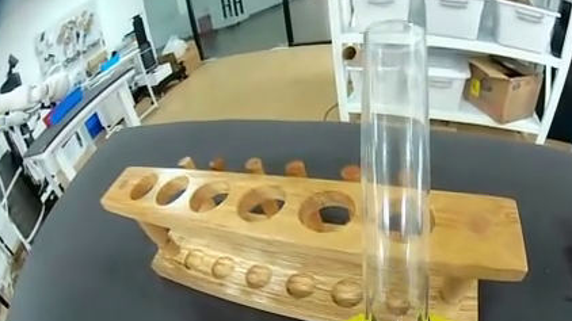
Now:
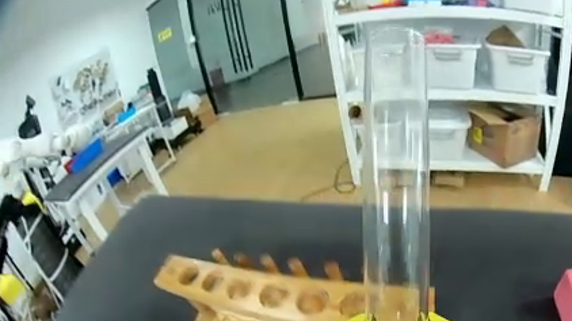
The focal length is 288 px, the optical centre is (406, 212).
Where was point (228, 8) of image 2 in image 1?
out of view
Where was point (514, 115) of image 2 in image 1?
[515, 72]
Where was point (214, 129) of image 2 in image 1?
[199, 74]
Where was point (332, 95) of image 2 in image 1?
[326, 41]
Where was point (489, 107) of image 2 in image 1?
[491, 61]
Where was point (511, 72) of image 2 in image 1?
[518, 28]
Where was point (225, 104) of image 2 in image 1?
[212, 50]
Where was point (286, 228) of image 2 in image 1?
[276, 145]
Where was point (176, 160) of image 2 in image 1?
[159, 106]
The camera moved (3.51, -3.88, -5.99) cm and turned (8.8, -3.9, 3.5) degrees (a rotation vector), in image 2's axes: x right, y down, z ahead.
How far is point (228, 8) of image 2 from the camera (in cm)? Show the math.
In image 1: out of view, so can't triangulate
Depth ≈ 231.5 cm
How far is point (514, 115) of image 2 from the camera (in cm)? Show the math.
In image 1: (515, 72)
Lens distortion: too large to triangulate
Depth ≈ 138.2 cm
